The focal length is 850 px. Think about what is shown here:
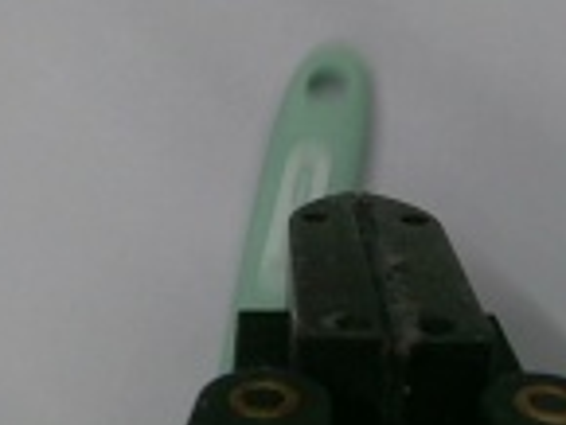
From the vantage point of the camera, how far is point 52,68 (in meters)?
0.153

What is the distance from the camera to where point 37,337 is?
135 mm

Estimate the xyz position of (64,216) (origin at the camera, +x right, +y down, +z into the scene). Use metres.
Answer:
(-0.037, 0.001, 0.142)

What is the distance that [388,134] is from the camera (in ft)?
0.473

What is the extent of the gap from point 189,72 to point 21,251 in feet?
0.140

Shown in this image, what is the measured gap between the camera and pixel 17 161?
0.146m

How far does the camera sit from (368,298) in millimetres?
81

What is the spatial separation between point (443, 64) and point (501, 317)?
0.046m

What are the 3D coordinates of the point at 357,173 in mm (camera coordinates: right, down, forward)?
(12, -7, 141)

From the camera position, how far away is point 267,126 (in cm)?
14.6

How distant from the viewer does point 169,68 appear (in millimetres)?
152

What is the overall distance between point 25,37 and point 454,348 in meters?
0.113

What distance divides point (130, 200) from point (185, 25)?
0.117ft

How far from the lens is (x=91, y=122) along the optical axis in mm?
149

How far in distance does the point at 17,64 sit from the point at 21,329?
5.0cm

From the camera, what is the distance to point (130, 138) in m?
0.147

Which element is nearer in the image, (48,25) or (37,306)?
(37,306)

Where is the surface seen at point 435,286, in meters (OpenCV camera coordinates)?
(0.015, 0.007, 0.082)

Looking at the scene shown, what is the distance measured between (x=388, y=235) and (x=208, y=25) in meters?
0.077
